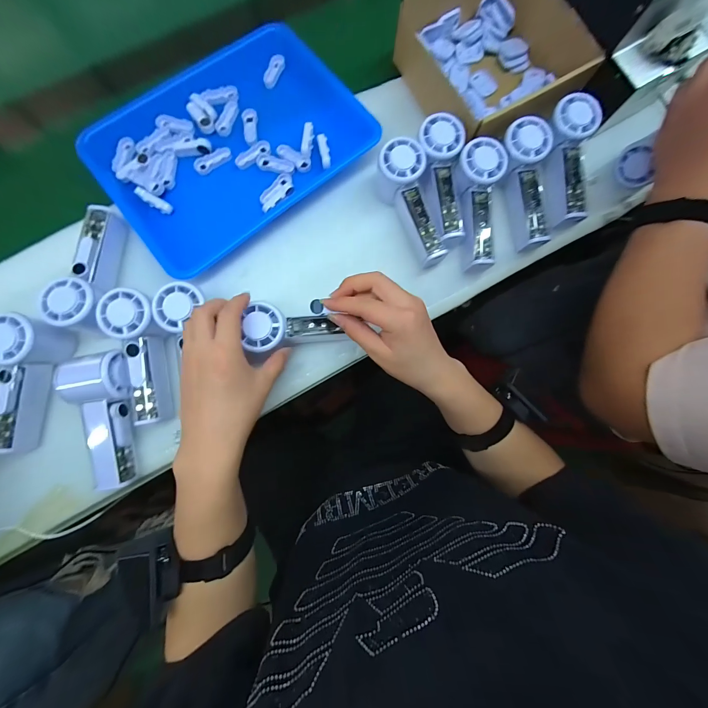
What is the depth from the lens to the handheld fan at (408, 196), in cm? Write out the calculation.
Edge pixels: (394, 138), (424, 267)
True size across the view ≈ 16.9 cm
Size in pixels = √((424 − 394)² + (267 − 138)²) = 132 px
Focal length ≈ 300 px
Depth = focal length × true size ÷ size in pixels = 300 × 16.9 ÷ 132 = 38.4 cm
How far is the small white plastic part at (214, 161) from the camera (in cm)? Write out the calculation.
Edge pixels: (195, 170), (231, 152)
True size across the view ≈ 5.5 cm
Size in pixels = √((231 − 195)² + (170 − 152)²) = 40 px
Depth = focal length × true size ÷ size in pixels = 300 × 5.5 ÷ 40 = 41.2 cm
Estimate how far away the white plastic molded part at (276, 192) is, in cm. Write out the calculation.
Edge pixels: (292, 176), (261, 208)
True size across the view ≈ 5.8 cm
Size in pixels = √((292 − 261)² + (208 − 176)²) = 45 px
Depth = focal length × true size ÷ size in pixels = 300 × 5.8 ÷ 45 = 38.7 cm
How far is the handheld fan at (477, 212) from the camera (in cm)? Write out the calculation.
Edge pixels: (485, 137), (466, 272)
True size across the view ≈ 17.1 cm
Size in pixels = √((485 − 466)² + (272 − 137)²) = 136 px
Depth = focal length × true size ÷ size in pixels = 300 × 17.1 ÷ 136 = 37.7 cm
